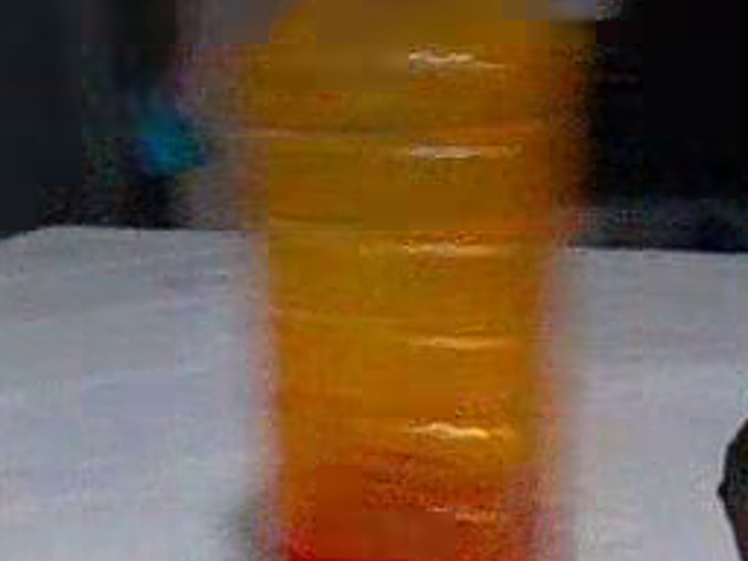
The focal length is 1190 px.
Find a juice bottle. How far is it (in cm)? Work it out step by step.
Location: (404, 299)
Edges: (267, 291), (550, 308)
Apparent size = √((550 - 267)² + (308 - 291)²) = 284 px
Physical size ≈ 5.1 cm
Depth = focal length × physical size / apparent size = 1190 × 5.1 / 284 = 21.4 cm
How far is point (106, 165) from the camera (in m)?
0.941
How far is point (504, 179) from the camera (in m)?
0.199
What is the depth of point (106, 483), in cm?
42.2
